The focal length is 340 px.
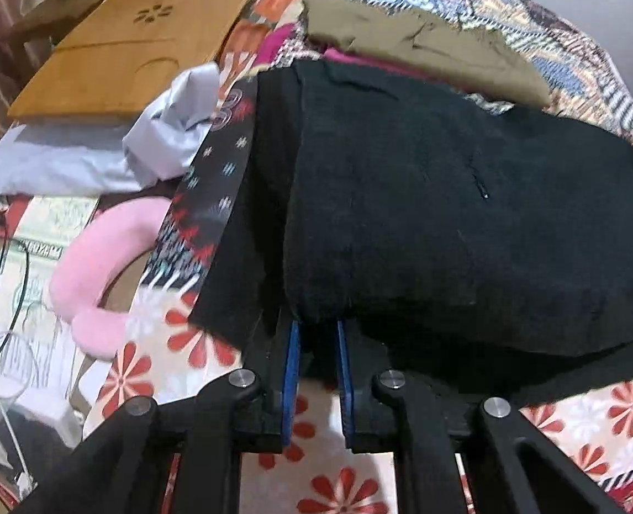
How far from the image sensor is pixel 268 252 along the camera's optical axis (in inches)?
6.60

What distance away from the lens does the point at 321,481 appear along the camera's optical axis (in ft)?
0.412

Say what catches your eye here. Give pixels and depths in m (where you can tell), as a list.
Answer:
- patchwork bed quilt [610,425]
- wooden lap tray [135,38]: 0.405 m
- pink neck pillow [107,259]: 0.346 m

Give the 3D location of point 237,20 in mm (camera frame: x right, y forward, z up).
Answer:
(-142, 479, 414)

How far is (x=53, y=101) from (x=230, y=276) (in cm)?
44.9

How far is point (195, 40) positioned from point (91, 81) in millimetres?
171

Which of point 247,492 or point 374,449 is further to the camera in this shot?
point 247,492

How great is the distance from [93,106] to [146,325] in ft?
1.221

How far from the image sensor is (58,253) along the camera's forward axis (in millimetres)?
344

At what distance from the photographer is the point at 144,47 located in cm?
39.7

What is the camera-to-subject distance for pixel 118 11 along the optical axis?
0.444m

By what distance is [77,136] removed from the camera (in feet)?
1.228

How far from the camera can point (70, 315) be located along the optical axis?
0.306 m

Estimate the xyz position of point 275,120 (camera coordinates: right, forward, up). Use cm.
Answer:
(-2.4, 18.6, 7.9)

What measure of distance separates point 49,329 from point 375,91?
1.399 ft

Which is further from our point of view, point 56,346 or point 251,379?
point 56,346

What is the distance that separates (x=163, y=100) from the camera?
0.304 metres

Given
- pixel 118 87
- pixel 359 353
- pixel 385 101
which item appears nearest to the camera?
pixel 359 353
